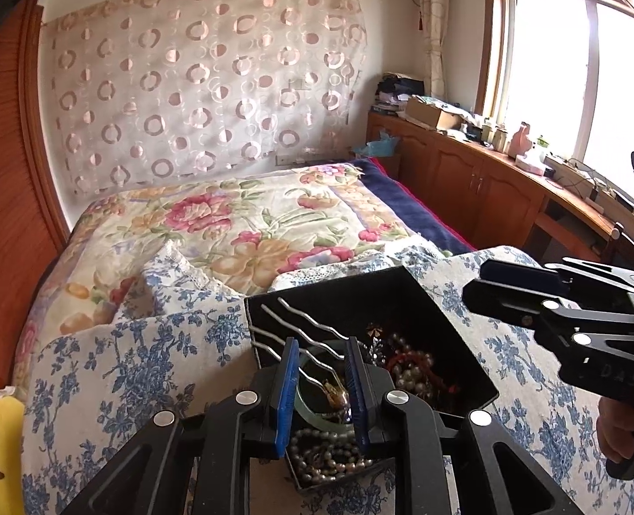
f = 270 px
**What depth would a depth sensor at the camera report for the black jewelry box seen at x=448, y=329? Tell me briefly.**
Close to 16.6 cm.

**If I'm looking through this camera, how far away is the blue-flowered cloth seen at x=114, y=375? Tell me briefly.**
Estimated at 17.1 cm.

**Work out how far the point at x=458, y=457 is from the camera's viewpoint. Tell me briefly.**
About 5.6 cm.

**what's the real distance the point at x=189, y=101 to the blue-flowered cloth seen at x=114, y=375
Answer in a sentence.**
It's about 185.0 cm.

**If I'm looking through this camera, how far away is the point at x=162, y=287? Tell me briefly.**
About 55.2 cm.

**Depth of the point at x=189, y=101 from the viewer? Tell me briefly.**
Maybe 145.8 cm.

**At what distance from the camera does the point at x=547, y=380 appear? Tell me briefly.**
About 17.6 cm from the camera.

